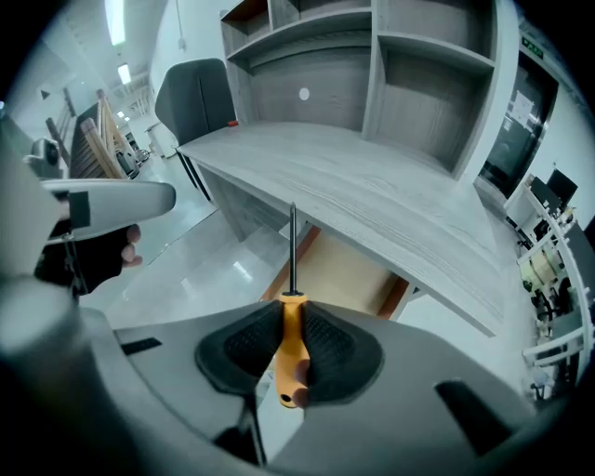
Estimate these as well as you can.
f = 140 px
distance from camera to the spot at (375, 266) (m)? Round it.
Close to 0.23 metres.
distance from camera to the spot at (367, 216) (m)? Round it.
Close to 0.14 metres.
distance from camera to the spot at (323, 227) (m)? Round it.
Close to 0.14 metres.
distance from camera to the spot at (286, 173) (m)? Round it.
Close to 0.20 metres.
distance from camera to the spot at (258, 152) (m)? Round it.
Close to 0.27 metres.
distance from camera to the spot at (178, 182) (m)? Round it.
Close to 1.18 metres.
